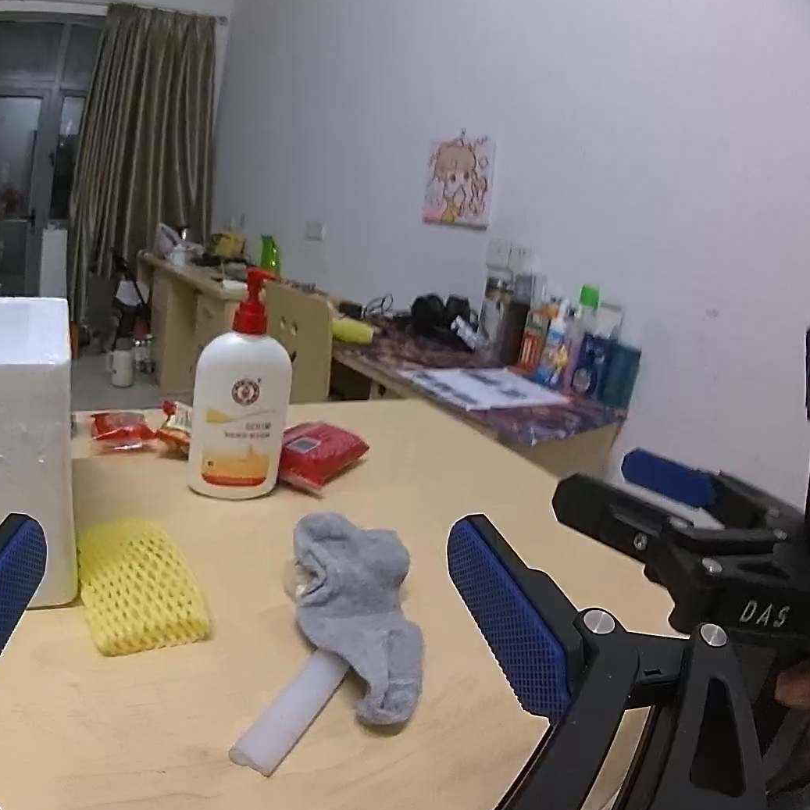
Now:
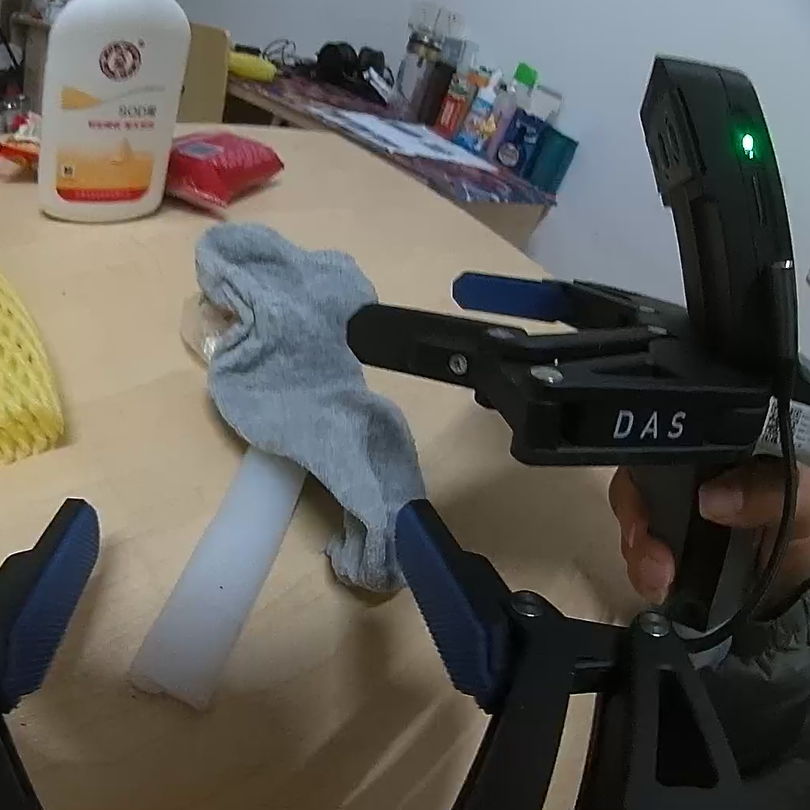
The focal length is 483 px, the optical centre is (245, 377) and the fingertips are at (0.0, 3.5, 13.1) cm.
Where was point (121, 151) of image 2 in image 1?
[247, 453]
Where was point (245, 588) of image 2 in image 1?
[303, 719]
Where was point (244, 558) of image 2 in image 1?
[304, 704]
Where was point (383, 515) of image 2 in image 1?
[384, 681]
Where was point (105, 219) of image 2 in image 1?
[235, 498]
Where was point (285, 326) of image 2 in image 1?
[345, 579]
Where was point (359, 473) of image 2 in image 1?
[376, 660]
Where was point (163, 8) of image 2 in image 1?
[272, 352]
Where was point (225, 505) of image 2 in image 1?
[297, 678]
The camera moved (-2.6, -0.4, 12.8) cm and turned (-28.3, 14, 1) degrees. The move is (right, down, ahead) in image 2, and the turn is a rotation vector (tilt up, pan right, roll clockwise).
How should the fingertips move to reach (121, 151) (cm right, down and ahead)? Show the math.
In image 1: (247, 453)
Lens distortion: too large to triangulate
Estimated depth ≈ 24.7 cm
Right of the camera ≈ -7.1 cm
Down from the camera ≈ -12.9 cm
From the fingertips = (right, down, depth) - fingertips = (-7.1, -12.9, 24.7) - (0.0, 3.5, 13.1) = (-7.1, -16.4, 11.6) cm
Between the fingers? no
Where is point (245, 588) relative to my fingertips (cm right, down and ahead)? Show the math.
In image 1: (303, 719)
Lens distortion: too large to triangulate
Estimated depth ≈ 13.2 cm
Right of the camera ≈ 0.0 cm
Down from the camera ≈ 6.2 cm
From the fingertips = (right, down, depth) - fingertips = (0.0, 6.2, 13.2) - (0.0, 3.5, 13.1) = (0.0, 2.7, 0.1) cm
Between the fingers? no
